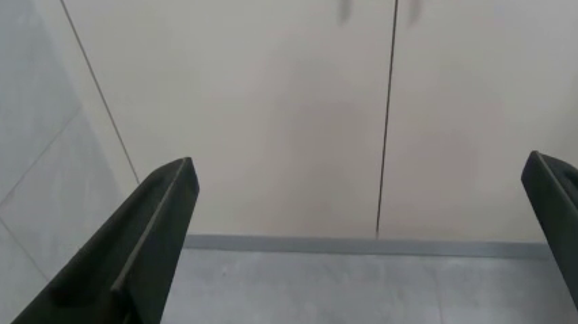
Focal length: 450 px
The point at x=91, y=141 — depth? 67.4 cm
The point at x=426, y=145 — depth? 62.5 cm
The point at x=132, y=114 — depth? 65.1 cm
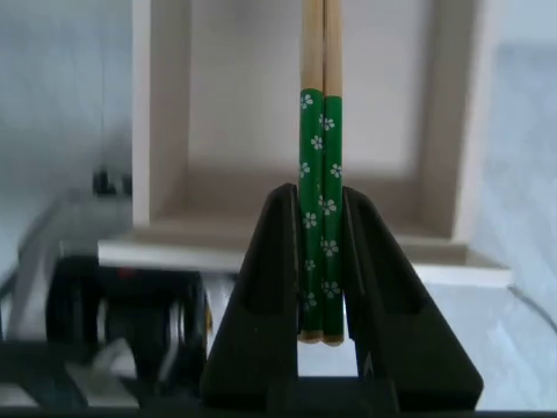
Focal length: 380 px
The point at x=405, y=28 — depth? 48.6 cm
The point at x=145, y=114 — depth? 43.2 cm
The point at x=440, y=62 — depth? 45.7 cm
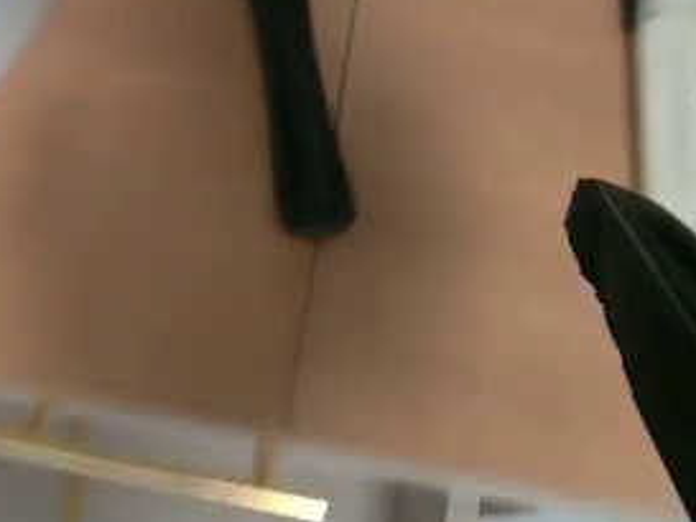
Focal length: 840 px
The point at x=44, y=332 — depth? 23.6 cm
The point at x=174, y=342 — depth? 24.2 cm
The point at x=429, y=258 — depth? 26.0 cm
